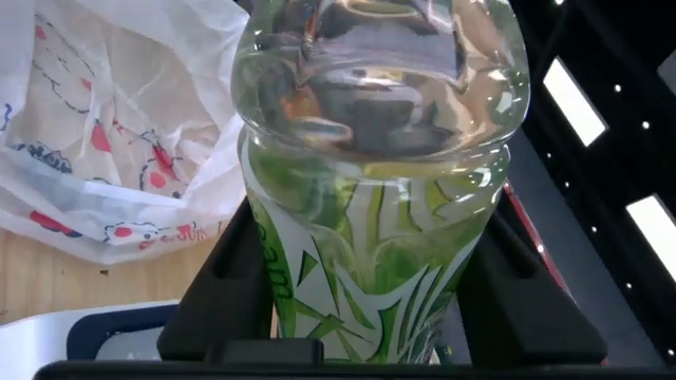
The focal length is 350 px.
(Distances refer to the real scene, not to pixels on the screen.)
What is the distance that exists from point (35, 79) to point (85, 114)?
0.039 meters

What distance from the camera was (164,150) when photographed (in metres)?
0.366

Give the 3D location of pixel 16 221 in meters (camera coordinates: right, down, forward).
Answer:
(-0.181, 0.019, 0.193)

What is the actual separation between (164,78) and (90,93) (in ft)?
0.363

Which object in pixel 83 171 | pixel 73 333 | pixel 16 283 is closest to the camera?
pixel 73 333

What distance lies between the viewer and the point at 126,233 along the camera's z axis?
0.247 meters

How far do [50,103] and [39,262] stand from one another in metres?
0.126

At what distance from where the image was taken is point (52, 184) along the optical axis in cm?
22.3

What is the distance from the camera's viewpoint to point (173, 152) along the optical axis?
1.245ft

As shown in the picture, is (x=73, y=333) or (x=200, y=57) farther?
(x=200, y=57)

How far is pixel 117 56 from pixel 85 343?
0.307 meters

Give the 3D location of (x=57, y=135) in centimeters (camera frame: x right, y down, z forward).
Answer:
(-20.7, -3.9, 25.4)

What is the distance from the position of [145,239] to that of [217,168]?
11.7cm

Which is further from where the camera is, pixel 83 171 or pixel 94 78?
pixel 94 78

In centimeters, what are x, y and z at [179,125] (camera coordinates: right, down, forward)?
(-18.3, -7.3, 40.2)

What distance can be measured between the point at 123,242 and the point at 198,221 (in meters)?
0.061

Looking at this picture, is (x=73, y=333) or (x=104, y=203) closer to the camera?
(x=73, y=333)

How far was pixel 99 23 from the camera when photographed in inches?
13.21

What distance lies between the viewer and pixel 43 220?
203 mm

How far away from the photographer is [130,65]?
0.365m

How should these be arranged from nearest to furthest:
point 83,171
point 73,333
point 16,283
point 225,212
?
point 73,333 → point 16,283 → point 83,171 → point 225,212

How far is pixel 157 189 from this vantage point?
333 mm

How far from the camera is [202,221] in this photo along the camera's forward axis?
29.9cm
